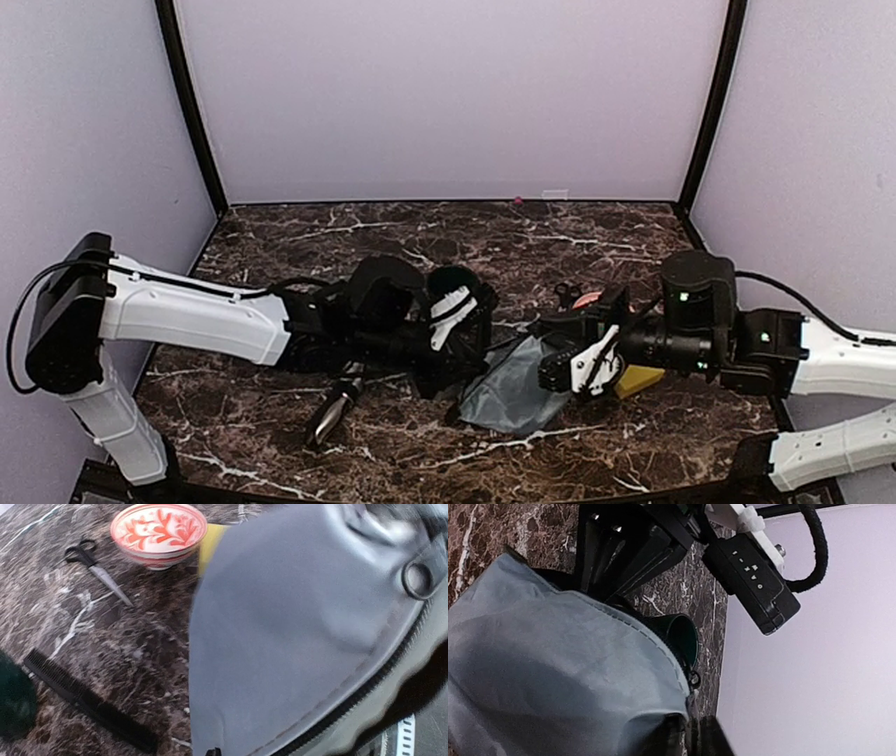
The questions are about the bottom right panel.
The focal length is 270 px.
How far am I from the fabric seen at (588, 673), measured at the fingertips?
43 mm
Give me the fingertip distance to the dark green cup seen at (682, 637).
306 mm
